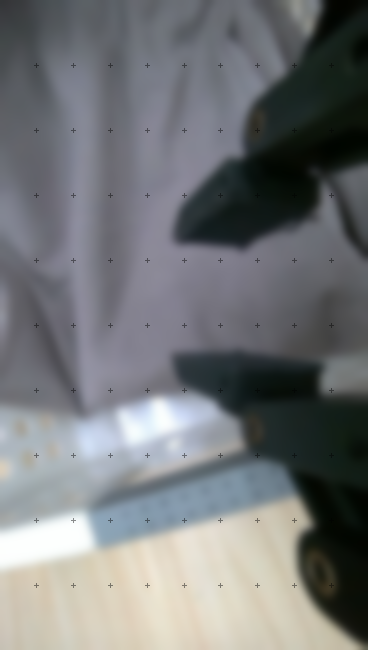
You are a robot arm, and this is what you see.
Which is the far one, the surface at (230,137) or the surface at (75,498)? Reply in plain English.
The surface at (230,137), by depth.
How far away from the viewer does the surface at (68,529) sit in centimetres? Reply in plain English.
Maybe 9.5 cm.
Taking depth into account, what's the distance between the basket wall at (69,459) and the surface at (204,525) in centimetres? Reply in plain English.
Roughly 7.6 cm.
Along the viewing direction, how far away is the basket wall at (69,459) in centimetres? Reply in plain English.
About 17.3 cm.
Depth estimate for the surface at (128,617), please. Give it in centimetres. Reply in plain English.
17.1 cm, roughly.
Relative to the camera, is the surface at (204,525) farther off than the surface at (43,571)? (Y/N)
N.
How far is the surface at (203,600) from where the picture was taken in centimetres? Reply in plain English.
About 16.0 cm from the camera.
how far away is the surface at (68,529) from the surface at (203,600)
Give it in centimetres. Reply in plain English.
Close to 10.8 cm.
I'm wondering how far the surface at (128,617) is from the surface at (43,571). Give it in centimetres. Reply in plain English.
Estimated: 5.6 cm.
